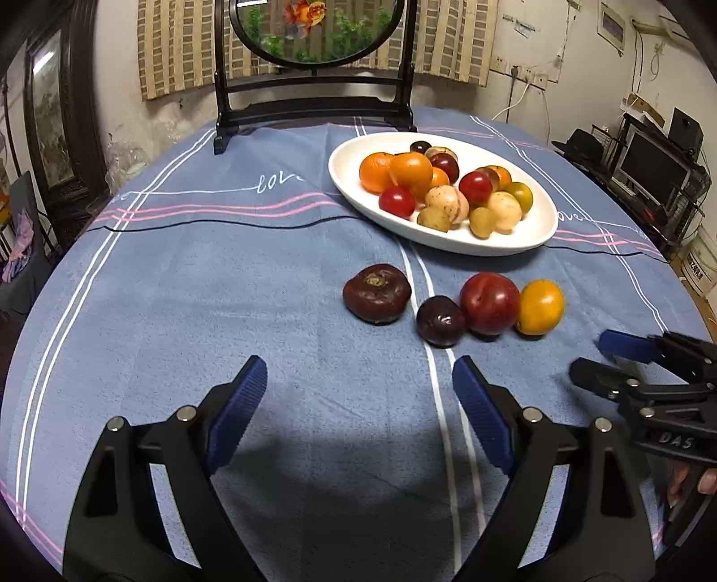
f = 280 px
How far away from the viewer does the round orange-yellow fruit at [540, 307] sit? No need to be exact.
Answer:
About 6 inches
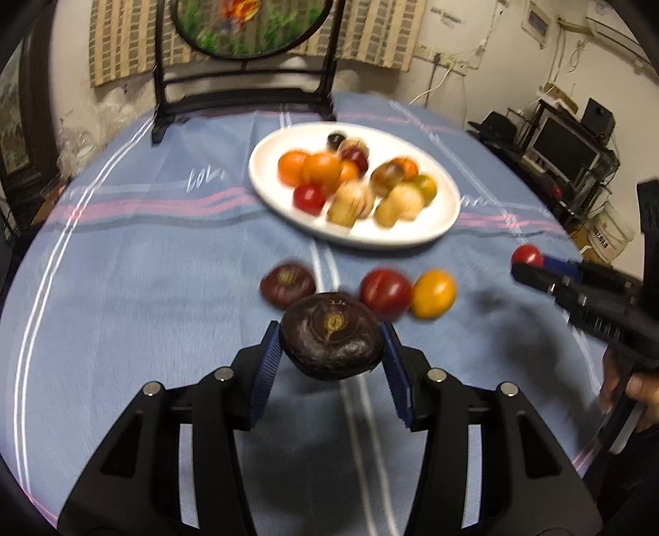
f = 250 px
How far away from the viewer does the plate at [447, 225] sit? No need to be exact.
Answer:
About 9 inches
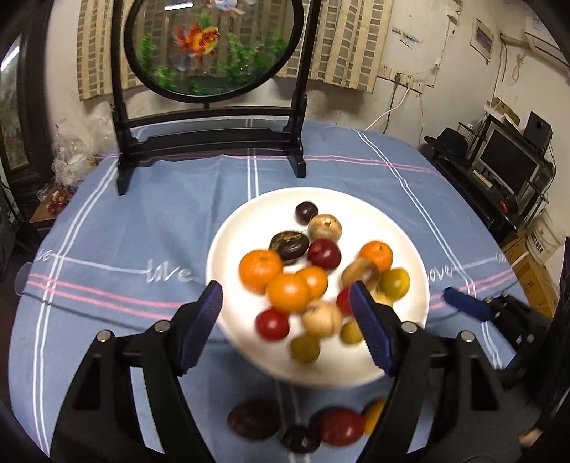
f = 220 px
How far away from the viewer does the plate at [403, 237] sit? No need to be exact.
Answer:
About 11 inches
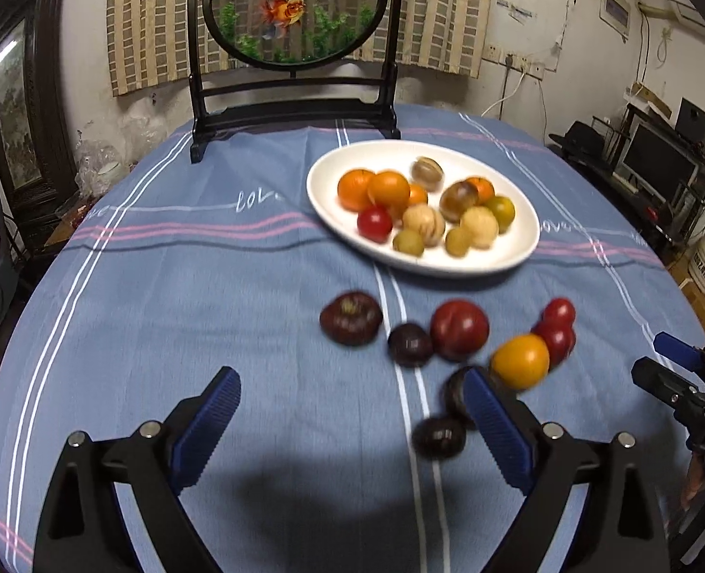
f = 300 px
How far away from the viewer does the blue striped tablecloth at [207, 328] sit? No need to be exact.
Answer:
About 8 inches
